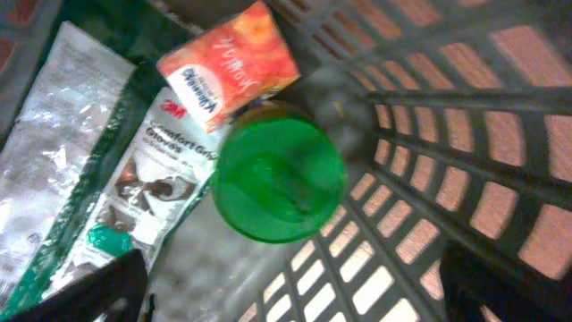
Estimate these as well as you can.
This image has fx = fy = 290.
Scanning the photo from top to bottom, do you reach the orange packet at [231, 66] after the green-lidded jar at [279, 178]?
=> No
Rotating the picture 90 degrees counterclockwise, which would sit farther left, the green-lidded jar or the orange packet at [231, 66]?
=> The orange packet
